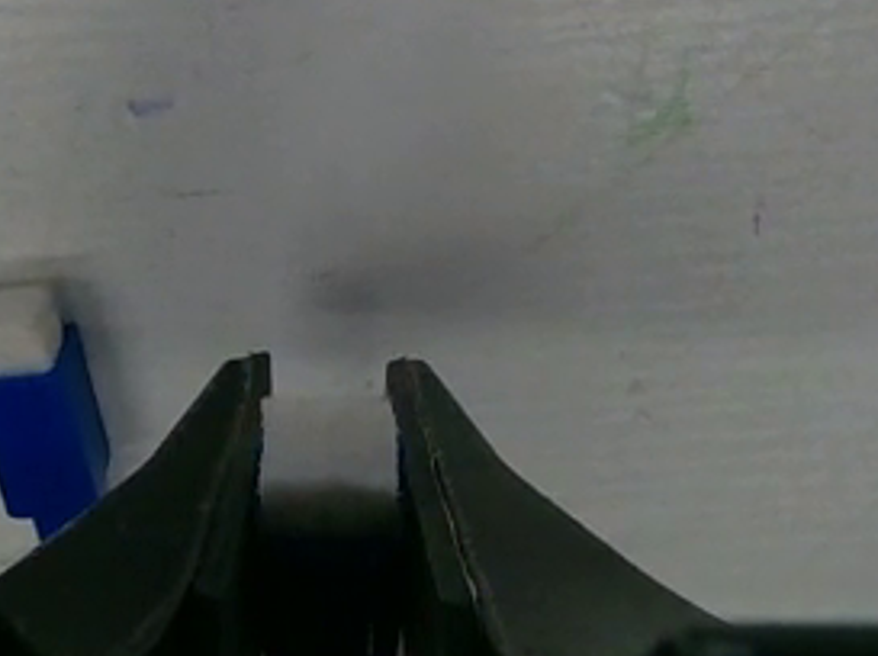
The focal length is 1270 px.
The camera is 14.0 cm above the tabletop.
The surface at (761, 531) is 0.0 cm above the tabletop.
